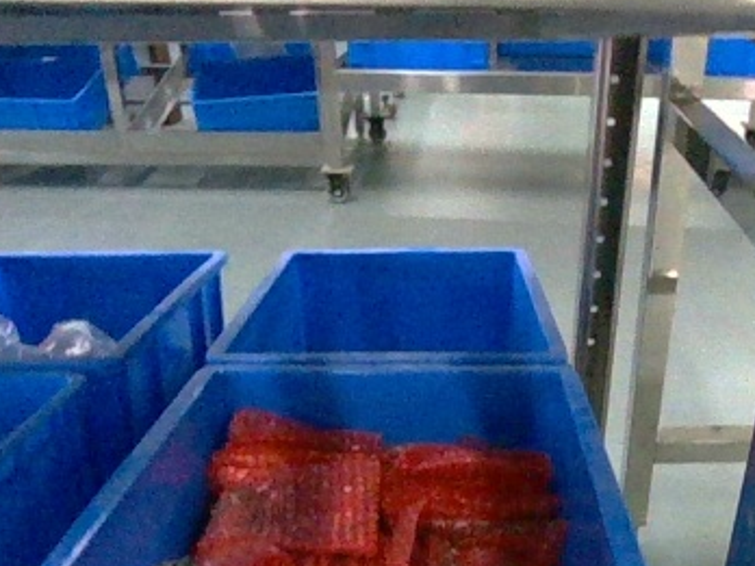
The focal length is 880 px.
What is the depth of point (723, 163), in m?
0.77
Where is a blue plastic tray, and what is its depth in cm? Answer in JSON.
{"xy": [363, 304], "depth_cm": 125.9}
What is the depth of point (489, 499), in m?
0.73
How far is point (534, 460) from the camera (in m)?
0.74
